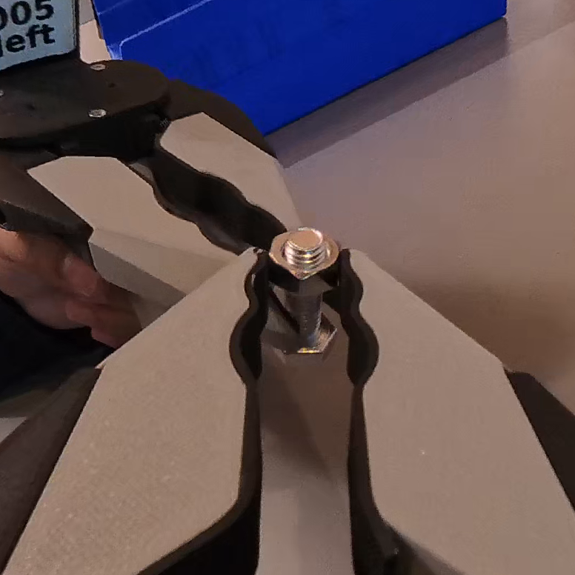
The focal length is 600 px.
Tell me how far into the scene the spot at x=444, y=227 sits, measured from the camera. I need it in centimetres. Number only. 30.9
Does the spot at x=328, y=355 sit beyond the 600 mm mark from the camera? No.
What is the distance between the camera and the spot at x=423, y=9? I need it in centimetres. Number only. 42.3
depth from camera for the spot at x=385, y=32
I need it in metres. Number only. 0.424
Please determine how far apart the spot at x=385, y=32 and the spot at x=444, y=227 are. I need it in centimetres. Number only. 18.6
